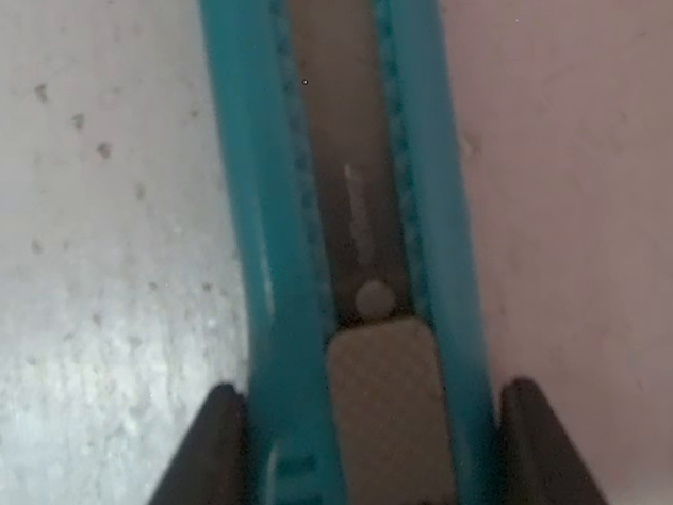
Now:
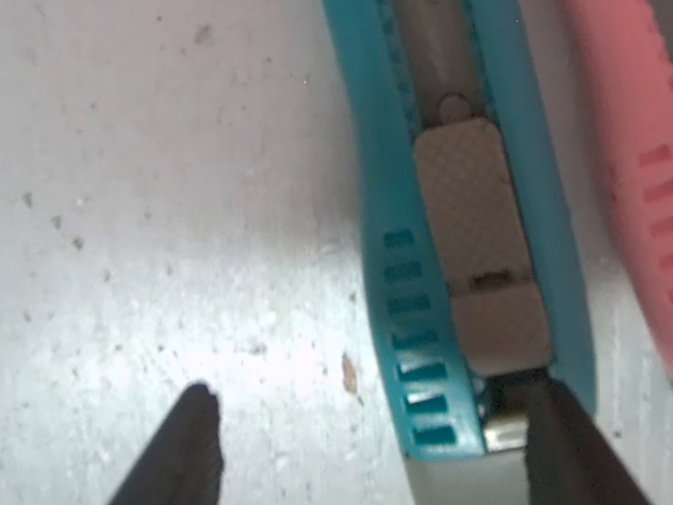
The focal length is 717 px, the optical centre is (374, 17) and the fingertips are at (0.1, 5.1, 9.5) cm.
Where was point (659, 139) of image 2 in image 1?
out of view
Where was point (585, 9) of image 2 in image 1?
out of view
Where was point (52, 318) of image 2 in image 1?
[69, 247]
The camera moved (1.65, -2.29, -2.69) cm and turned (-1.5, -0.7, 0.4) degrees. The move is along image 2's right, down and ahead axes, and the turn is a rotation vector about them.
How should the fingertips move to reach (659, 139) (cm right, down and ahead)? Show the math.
Match in image 1: out of view, so can't triangulate
Depth ~ 10.6 cm
Right of the camera = (x - centre x) * depth / focal length = (659 - 374) * 10.6 / 717 = 4.2 cm
Down from the camera = (y - centre y) * depth / focal length = (139 - 17) * 10.6 / 717 = 1.8 cm
From the fingertips = (right, down, depth) - fingertips = (4.2, 1.8, 10.6) - (0.1, 5.1, 9.5) = (4.1, -3.3, 1.1) cm
Is that point where the fingertips would close? no
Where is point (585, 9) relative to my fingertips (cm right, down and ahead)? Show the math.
Match in image 1: out of view, so can't triangulate
Depth ~ 10.9 cm
Right of the camera = (x - centre x) * depth / focal length = (585 - 374) * 10.9 / 717 = 3.2 cm
Down from the camera = (y - centre y) * depth / focal length = (9 - 17) * 10.9 / 717 = -0.1 cm
From the fingertips = (right, down, depth) - fingertips = (3.2, -0.1, 10.9) - (0.1, 5.1, 9.5) = (3.1, -5.2, 1.4) cm
Is that point where the fingertips would close? no
